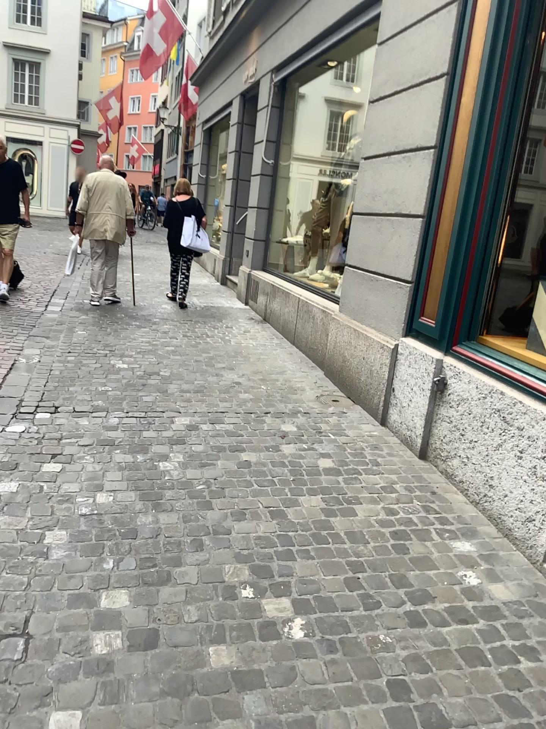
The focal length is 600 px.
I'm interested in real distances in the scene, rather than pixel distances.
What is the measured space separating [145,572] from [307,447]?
1493 mm

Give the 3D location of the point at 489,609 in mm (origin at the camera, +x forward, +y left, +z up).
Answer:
(2189, -786, -914)

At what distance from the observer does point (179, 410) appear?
3914 mm

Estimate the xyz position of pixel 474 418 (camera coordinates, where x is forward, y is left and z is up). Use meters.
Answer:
(3.03, -1.02, -0.31)

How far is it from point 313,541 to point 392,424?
59.8 inches

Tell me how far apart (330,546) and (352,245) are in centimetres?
281

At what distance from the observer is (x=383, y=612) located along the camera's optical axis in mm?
2117

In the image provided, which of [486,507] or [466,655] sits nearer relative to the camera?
[466,655]

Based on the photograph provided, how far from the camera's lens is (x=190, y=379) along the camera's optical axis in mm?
4578

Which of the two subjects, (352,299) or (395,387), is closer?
(395,387)

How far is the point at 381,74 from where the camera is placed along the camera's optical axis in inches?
172

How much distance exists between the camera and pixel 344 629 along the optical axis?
201 centimetres

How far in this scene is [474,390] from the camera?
3.06m

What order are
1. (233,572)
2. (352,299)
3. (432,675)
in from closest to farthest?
1. (432,675)
2. (233,572)
3. (352,299)

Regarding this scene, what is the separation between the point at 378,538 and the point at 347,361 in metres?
2.23

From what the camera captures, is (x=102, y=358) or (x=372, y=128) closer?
(x=372, y=128)

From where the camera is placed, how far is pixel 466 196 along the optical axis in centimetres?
334

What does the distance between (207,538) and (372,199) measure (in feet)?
9.50

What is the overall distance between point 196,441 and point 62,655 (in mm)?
1730

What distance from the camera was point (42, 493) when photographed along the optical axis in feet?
8.88

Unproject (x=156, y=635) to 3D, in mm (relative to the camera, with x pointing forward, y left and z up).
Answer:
(1903, 364, -875)

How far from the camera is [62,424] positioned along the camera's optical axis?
11.4ft

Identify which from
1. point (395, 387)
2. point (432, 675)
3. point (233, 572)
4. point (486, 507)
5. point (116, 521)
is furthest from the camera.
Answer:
point (395, 387)
